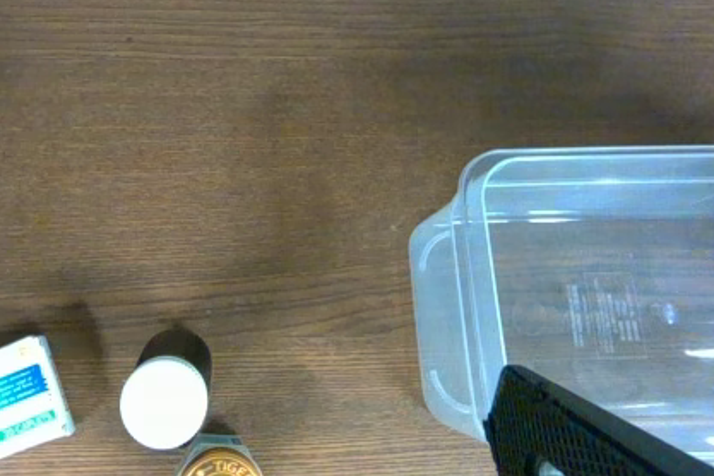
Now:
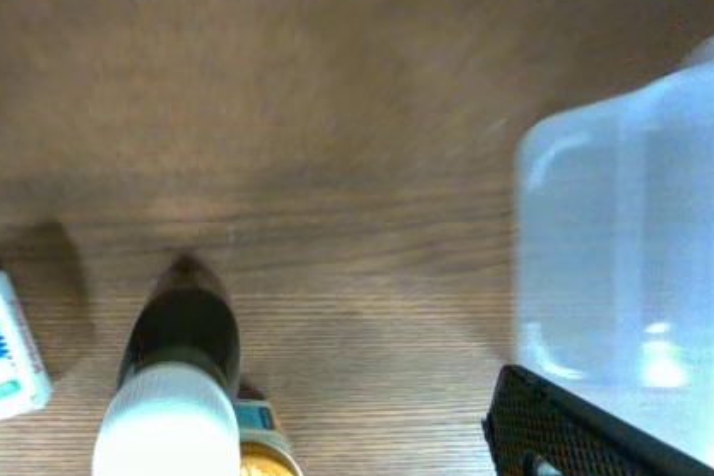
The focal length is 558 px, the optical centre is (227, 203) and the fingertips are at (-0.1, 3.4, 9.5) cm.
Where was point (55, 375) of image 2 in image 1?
[77, 419]
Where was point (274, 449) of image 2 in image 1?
[241, 451]
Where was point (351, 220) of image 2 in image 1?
[294, 296]
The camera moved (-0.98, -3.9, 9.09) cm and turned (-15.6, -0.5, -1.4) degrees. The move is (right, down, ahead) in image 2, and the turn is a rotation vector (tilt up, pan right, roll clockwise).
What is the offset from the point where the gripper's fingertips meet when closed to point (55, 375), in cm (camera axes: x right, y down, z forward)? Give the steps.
Match in image 1: (77, 419)
Lens distortion: small
With the camera's turn undone = (77, 419) rotated by (15.6, 0.5, 1.4) degrees = (88, 254)
Parallax in y = 254 − 375 = -121 px
Pixels from centre = 254 − 203 = 51 px
Depth = (focal length × move down − pixels from centre × move ahead) ÷ parallax = (558 × (-3.9) − 51 × 9.09) ÷ (-121) = (-2176.2 − 463.59) ÷ (-121) = -2639.79 ÷ (-121) = 21.8 cm
Right of the camera = (x − centre x) × depth ÷ focal length = (55 − 227) × 21.8 ÷ 558 = -6.7 cm
Down from the camera = (y − centre y) × depth ÷ focal length = (375 − 203) × 21.8 ÷ 558 = 6.7 cm
Offset = (right, down, depth) − fingertips = (-6.7, 6.7, 21.8) − (-0.1, 3.4, 9.5) = (-6.6, 3.3, 12.3) cm
Between the fingers? no
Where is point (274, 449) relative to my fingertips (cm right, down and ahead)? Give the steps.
Match in image 1: (241, 451)
Lens distortion: small
With the camera's turn undone = (241, 451) rotated by (15.6, 0.5, 1.4) degrees = (241, 285)
Parallax in y = 285 − 449 = -164 px
Pixels from centre = 285 − 203 = 82 px
Depth = (focal length × move down − pixels from centre × move ahead) ÷ parallax = (558 × (-3.9) − 82 × 9.09) ÷ (-164) = (-2176.2 − 745.38) ÷ (-164) = -2921.58 ÷ (-164) = 17.8 cm
Right of the camera = (x − centre x) × depth ÷ focal length = (274 − 227) × 17.8 ÷ 558 = 1.5 cm
Down from the camera = (y − centre y) × depth ÷ focal length = (449 − 203) × 17.8 ÷ 558 = 7.8 cm
Offset = (right, down, depth) − fingertips = (1.5, 7.8, 17.8) − (-0.1, 3.4, 9.5) = (1.6, 4.4, 8.3) cm
Between the fingers? no
